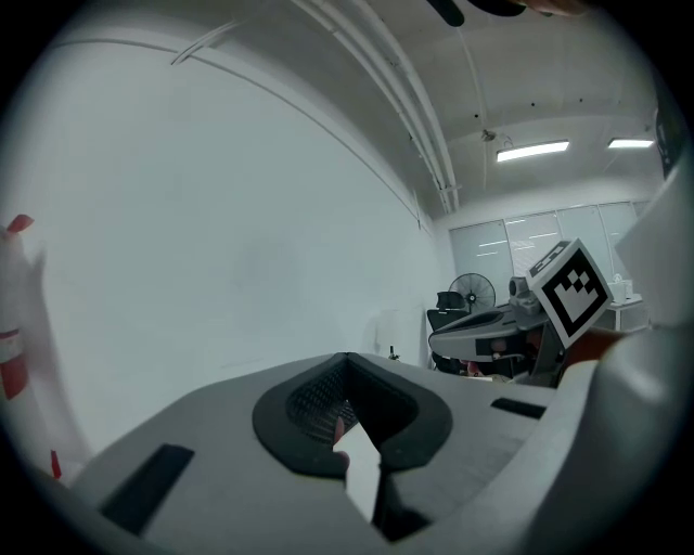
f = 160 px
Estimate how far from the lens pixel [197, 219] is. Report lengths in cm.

approx. 31.9 cm

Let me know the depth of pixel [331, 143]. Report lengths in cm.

approx. 77.7 cm

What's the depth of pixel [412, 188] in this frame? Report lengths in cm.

approx. 211.4 cm

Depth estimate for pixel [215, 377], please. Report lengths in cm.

approx. 30.4 cm

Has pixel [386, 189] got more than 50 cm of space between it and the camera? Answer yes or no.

yes

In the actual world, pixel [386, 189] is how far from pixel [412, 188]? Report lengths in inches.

approx. 45.9 in

